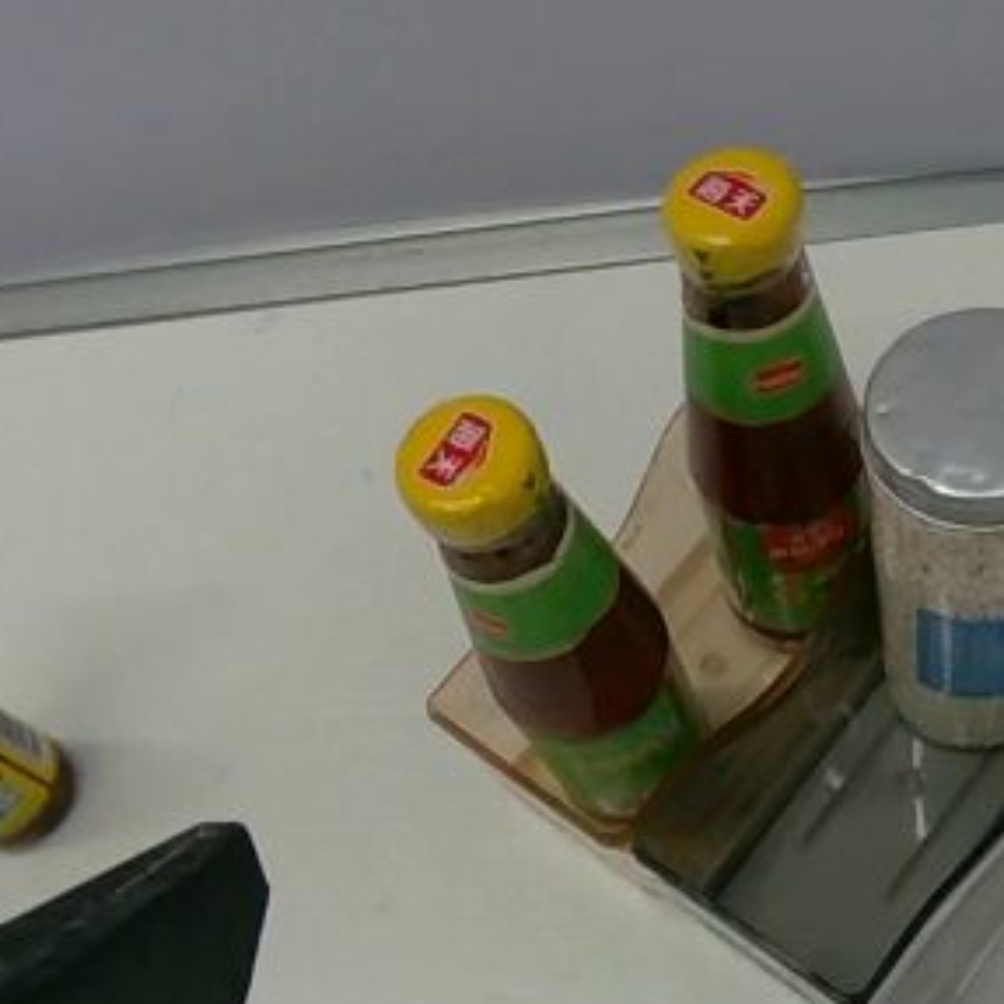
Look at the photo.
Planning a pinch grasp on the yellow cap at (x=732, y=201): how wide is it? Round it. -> ~0.03 m
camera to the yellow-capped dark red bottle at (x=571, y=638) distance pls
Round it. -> ~0.34 m
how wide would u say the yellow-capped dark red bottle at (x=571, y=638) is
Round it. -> ~0.04 m
